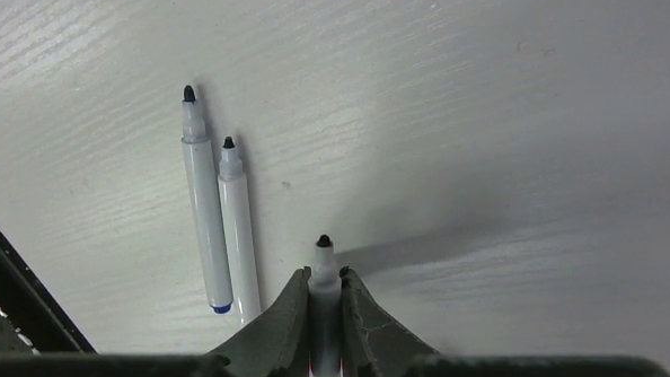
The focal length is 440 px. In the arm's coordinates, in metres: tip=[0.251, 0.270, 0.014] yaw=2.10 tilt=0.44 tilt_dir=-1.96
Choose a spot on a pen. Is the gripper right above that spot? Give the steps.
Pen: pixel (325, 281)
Going straight down, the gripper lands at: (329, 267)
Gap right in the image ≈ 0.005 m
Gap up in the image ≈ 0.013 m (as if seen from straight overhead; perspective puts the point's pixel below the landing spot)
Image right, in the arm's axes = (cos(yaw), sin(yaw)) = (cos(2.10), sin(2.10)) = (-0.505, 0.863)
Image up, in the arm's axes = (-sin(yaw), cos(yaw)) = (-0.863, -0.505)
Move = gap right × image right + gap up × image up = 0.005 × (-0.505, 0.863) + 0.013 × (-0.863, -0.505) = (-0.014, -0.002) m
Goal = tip + move = (0.251, 0.270) + (-0.014, -0.002) = (0.237, 0.268) m
Distance to move = √((-0.014)² + (-0.002)²) = 0.014 m
Lined up (within 0.02 m)? 0.014 < 0.02, so yes
